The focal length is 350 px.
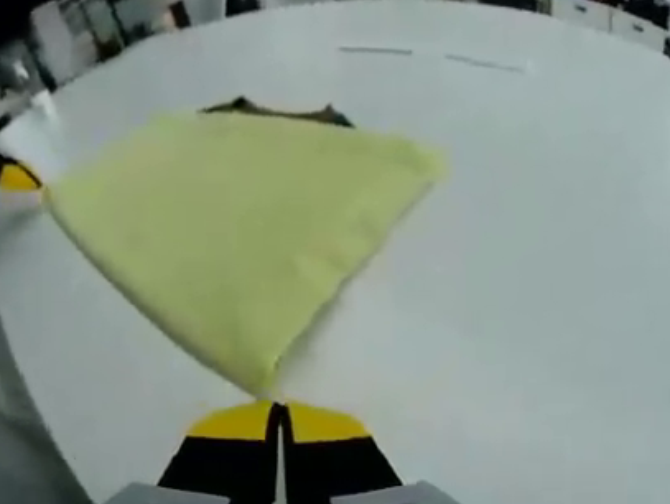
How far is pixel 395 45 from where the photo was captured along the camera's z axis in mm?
473

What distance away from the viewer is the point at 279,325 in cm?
16.2

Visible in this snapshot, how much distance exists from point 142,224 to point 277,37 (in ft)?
1.993

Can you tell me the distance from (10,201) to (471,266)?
1.965ft

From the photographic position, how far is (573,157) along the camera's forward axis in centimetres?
23.0

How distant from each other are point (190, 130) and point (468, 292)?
312 millimetres

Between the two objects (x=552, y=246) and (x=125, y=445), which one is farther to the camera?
(x=552, y=246)

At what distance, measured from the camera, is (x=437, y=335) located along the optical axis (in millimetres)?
154

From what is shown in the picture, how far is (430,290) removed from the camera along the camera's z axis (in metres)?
0.171

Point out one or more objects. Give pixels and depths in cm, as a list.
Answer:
- garment (236, 216): 22.0 cm

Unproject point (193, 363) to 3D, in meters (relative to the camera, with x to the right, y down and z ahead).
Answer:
(-0.069, 0.056, 0.158)

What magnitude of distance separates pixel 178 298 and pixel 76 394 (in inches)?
3.41

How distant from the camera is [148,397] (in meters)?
0.146

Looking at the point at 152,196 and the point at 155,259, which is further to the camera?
the point at 152,196

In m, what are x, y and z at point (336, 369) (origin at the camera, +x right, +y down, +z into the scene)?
(0.002, 0.052, 0.149)

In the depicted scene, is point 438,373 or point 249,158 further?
point 249,158

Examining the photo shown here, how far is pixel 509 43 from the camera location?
1.497ft

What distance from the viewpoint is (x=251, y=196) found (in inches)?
9.10
